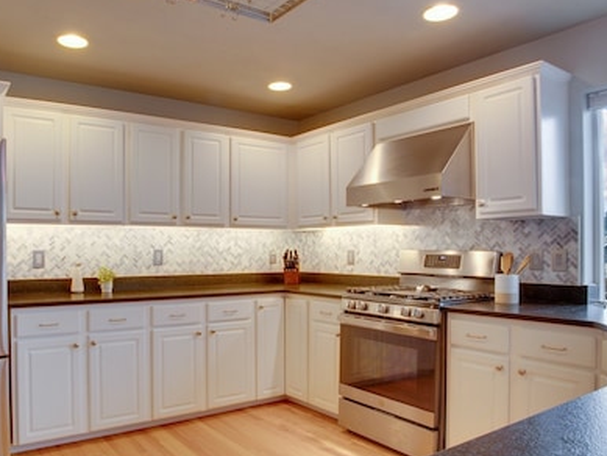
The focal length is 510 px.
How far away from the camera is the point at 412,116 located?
3667mm

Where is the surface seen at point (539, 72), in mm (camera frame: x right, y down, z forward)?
(1287, -849, 3053)

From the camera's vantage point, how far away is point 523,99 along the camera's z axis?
10.2ft

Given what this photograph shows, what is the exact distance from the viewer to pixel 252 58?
3.46 metres

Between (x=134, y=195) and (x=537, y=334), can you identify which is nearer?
(x=537, y=334)

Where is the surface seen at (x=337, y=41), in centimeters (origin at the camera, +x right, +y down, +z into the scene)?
(19, -113, 324)

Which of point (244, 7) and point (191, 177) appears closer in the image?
point (244, 7)

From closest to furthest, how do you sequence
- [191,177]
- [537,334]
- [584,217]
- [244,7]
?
[244,7]
[537,334]
[584,217]
[191,177]

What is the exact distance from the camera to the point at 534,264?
3315 millimetres

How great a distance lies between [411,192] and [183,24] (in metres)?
1.69

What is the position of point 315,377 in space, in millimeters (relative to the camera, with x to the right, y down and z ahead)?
(86, 1128, 3811)

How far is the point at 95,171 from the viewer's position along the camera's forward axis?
11.8ft

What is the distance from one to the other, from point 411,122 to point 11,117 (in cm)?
269

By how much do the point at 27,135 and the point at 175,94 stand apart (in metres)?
1.27

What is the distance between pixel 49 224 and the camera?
11.1 feet

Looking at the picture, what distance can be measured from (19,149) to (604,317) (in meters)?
3.53

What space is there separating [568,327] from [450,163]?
1.18m

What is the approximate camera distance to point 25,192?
3.29 metres

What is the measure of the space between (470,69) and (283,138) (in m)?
1.61

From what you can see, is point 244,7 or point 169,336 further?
point 169,336

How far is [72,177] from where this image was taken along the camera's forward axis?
3.48 m

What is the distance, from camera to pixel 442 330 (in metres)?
3.00

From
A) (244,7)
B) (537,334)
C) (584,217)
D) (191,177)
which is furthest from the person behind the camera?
(191,177)
